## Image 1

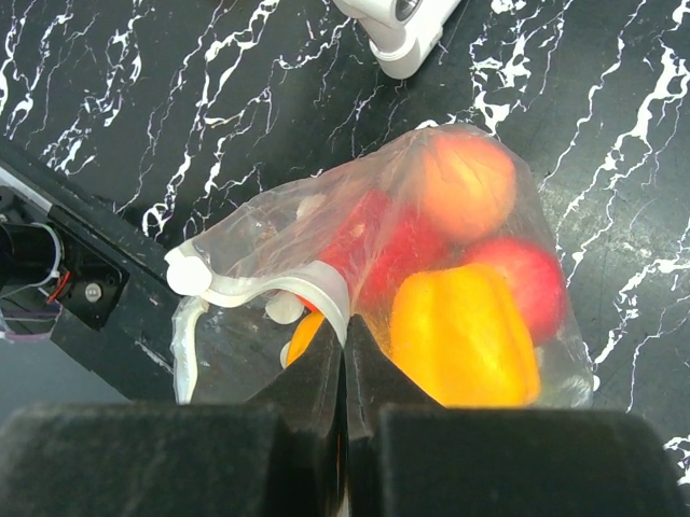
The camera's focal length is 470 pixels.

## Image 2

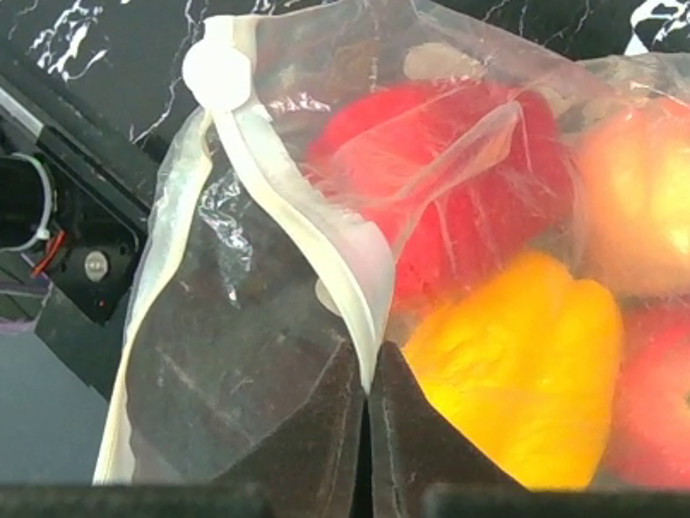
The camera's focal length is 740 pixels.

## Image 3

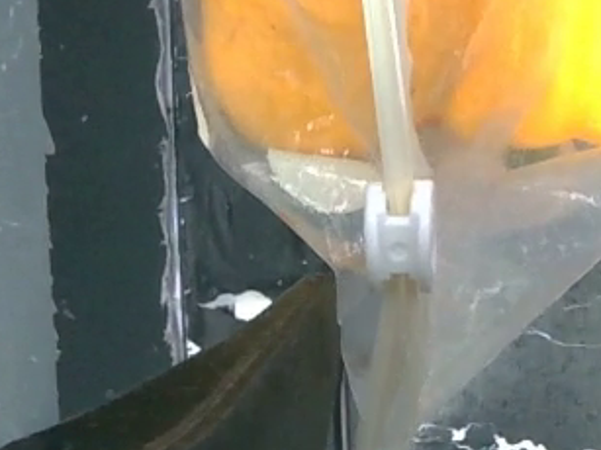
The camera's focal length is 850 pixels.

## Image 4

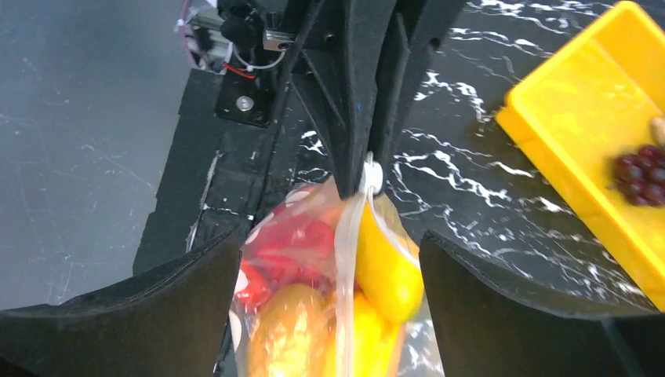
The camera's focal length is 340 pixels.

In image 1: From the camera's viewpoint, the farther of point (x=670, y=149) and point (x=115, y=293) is point (x=115, y=293).
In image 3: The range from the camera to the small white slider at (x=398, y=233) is 5.5 inches.
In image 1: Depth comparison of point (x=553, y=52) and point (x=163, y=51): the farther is point (x=163, y=51).
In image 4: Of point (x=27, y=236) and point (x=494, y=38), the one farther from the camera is point (x=494, y=38).
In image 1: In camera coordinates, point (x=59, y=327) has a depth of 19.4 inches.
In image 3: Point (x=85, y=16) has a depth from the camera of 14.7 inches.
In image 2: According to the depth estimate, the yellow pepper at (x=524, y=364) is 8.6 inches from the camera.
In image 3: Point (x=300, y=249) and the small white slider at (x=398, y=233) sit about 8.5 inches from each other.
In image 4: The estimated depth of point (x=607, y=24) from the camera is 18.9 inches.
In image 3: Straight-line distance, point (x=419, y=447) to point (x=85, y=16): 8.8 inches.
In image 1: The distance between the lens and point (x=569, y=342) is 13.3 inches.
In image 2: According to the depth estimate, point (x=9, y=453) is 21.5 inches from the camera.
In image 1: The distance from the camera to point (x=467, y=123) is 14.3 inches.
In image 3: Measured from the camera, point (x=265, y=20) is 6.8 inches away.
